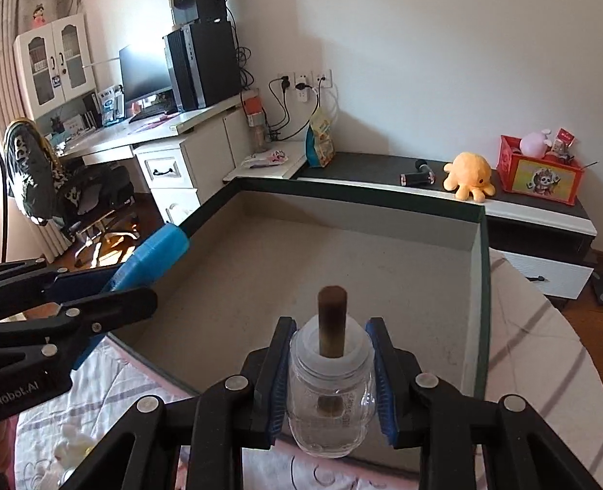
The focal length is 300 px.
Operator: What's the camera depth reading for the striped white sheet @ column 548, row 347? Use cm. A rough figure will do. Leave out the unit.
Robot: 17
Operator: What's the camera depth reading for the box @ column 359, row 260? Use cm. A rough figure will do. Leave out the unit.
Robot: 29
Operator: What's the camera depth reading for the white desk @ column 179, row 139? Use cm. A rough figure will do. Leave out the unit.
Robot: 97
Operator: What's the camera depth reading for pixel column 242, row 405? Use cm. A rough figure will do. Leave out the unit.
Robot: 7
